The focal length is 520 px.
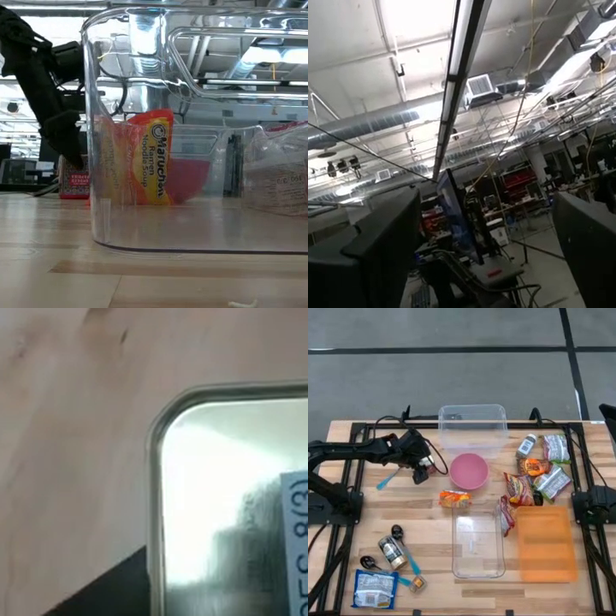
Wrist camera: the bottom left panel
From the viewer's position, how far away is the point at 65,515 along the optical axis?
18.0 cm

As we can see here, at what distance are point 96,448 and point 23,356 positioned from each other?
0.146 ft

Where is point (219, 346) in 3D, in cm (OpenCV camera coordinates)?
(2.3, -4.0, 17.9)

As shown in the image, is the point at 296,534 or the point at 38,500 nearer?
the point at 296,534

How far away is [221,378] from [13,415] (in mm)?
74

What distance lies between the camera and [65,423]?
187 mm

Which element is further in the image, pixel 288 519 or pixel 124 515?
pixel 124 515

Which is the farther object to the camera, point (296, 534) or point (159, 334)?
point (159, 334)

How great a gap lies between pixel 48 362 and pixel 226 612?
134 mm

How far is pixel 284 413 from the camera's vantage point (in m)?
0.089

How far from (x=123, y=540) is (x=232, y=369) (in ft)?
0.226

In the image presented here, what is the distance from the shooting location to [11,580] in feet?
0.591

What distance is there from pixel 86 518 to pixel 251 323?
88 millimetres

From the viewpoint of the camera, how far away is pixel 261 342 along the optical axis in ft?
0.578

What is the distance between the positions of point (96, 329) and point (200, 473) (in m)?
0.116

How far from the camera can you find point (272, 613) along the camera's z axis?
0.081 meters

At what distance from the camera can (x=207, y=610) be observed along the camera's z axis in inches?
3.30

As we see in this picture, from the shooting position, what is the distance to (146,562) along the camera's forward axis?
0.309 ft

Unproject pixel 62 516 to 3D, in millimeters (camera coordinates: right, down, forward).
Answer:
(-30, 19, 180)

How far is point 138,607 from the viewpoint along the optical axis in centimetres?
8.2

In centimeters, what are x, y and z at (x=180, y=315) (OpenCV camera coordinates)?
(1.0, -5.2, 18.5)
